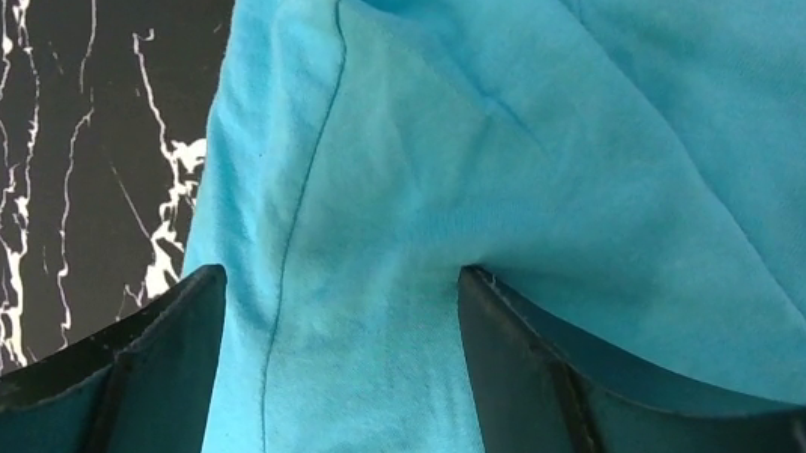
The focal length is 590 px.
Identify whether the cloth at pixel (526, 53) is left or right of the gripper in the image.
Right

Question for the scene: gripper goes 42 millimetres ahead in its facing direction — is the cloth still beyond it?
No

